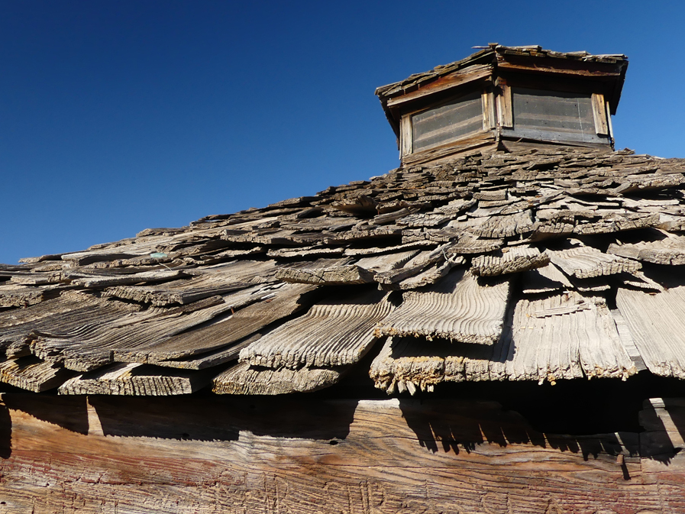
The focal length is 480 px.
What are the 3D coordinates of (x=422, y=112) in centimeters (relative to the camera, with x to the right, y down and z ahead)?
(110, -201, 684)

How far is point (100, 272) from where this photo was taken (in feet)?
10.7

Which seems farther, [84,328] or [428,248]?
[428,248]

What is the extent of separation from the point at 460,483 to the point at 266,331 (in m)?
0.92

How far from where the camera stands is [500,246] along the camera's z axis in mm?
2462

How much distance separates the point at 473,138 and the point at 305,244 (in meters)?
3.97

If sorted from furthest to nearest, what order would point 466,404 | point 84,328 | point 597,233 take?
point 597,233 > point 84,328 > point 466,404

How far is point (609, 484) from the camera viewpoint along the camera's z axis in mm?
1655

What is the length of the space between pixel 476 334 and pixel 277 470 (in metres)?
0.99

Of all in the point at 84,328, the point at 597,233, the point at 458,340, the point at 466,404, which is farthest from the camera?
the point at 597,233

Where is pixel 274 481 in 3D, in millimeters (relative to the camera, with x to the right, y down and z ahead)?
(-269, 876, 1873)

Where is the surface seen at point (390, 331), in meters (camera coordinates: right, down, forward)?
(0.15, 0.24, 1.54)

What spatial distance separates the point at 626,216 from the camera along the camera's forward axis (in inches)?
106

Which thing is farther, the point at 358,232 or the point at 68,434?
the point at 358,232

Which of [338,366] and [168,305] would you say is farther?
[168,305]

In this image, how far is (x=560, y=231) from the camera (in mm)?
2492

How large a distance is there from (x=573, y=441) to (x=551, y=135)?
5351 millimetres

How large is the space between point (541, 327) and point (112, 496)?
75.2 inches

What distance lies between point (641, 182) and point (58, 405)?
375 centimetres

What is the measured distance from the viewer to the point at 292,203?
4742 mm

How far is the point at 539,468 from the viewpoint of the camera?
169cm

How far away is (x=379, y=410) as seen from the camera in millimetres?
1825

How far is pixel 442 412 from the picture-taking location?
1775 millimetres
